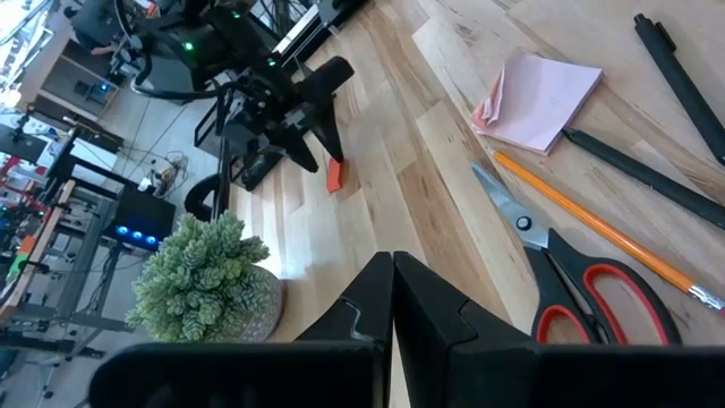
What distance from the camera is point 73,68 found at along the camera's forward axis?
4.667 metres

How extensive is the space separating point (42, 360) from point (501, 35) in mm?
4767

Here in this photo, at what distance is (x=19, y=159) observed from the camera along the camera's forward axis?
3140mm

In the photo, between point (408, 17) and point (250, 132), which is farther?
point (408, 17)

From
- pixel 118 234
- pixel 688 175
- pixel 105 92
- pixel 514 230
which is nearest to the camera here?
pixel 688 175

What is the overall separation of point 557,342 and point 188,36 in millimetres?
375

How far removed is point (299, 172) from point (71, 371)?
3.932 m

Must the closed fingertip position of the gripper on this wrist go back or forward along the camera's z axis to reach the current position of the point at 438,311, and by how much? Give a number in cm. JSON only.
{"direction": "back", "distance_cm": 4.1}

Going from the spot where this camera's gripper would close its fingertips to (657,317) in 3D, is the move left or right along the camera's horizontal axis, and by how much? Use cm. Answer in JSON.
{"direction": "right", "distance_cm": 14.5}

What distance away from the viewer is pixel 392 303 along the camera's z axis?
7.5 centimetres

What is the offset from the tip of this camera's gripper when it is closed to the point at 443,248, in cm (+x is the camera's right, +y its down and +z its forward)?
(5.6, 1.6, 20.0)

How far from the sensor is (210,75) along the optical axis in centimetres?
33.7

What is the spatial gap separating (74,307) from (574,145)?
11.584 ft

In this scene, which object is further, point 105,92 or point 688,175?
point 105,92

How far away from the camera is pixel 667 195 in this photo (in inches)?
8.48

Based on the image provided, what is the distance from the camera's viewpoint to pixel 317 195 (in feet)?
1.538

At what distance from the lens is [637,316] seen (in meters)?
0.204

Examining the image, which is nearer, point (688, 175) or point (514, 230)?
point (688, 175)

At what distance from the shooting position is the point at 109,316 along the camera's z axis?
9.947 feet

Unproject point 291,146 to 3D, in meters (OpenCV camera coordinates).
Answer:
(-0.085, -0.070, 0.424)

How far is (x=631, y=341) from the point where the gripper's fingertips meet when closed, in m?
0.174

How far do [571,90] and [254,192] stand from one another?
47.1cm

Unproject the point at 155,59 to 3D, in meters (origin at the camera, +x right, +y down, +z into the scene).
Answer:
(-0.191, -0.135, 0.332)

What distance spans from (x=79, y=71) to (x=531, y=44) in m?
6.045

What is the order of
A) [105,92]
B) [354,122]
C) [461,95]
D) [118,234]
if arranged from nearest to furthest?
1. [461,95]
2. [354,122]
3. [118,234]
4. [105,92]

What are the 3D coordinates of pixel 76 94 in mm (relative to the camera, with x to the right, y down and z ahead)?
(-3676, -1432, 4621)

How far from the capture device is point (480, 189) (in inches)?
12.14
